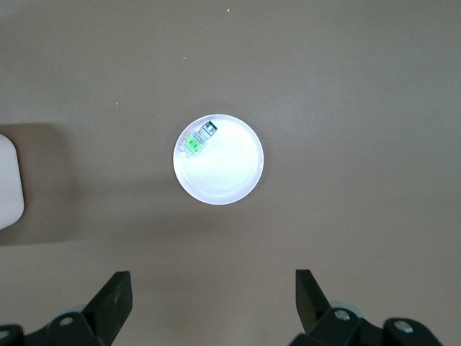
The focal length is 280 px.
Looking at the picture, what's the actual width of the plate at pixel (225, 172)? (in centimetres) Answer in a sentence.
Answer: To fit around the plate at pixel (225, 172), the fingers should spread 18.3cm.
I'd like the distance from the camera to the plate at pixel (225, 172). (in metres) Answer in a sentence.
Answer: The camera sees the plate at pixel (225, 172) at a depth of 0.585m.
